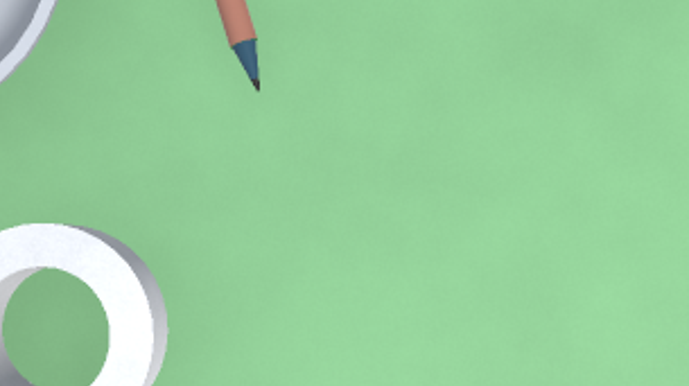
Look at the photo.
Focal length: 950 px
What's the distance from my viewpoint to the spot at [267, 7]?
about 23.4 cm
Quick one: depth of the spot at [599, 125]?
about 23.4 cm
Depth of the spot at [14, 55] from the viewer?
about 20.4 cm
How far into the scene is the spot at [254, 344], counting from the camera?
about 23.0 cm
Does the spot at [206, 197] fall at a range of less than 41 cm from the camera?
yep
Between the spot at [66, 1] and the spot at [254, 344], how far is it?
about 9.8 cm
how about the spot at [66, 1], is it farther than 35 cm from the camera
nope
